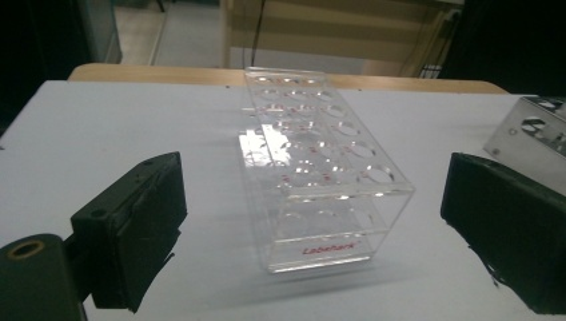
The camera's distance to the metal rack @ x=534, y=131 comes out to 31 cm.
Of the two, the spot at x=391, y=126 and the spot at x=42, y=226, the one nearest the camera is the spot at x=42, y=226.
The actual distance between the metal rack @ x=534, y=131 and the spot at x=519, y=194 is close to 32 cm.
The spot at x=519, y=194 is at a depth of 7 cm.
Checking the spot at x=358, y=151 against the spot at x=266, y=46, the one with less depth is the spot at x=358, y=151.
The distance from the spot at x=42, y=226 to the spot at x=30, y=139 is 10 cm.
The spot at x=30, y=139 sits 25 cm from the camera.
